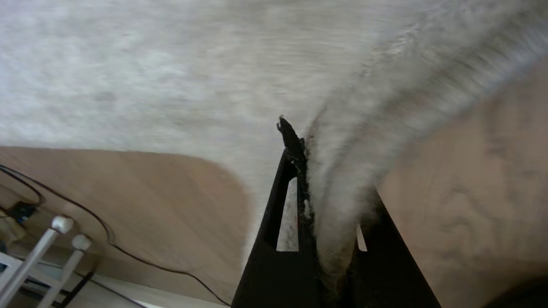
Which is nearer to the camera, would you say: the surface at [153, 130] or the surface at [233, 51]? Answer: The surface at [233, 51]
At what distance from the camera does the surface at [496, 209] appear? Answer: 40.1 cm
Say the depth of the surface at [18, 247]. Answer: 120.4 cm
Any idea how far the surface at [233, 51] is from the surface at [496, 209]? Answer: 38.1 cm
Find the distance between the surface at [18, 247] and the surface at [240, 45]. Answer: 134.8 cm
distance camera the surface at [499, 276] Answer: 51.2 cm
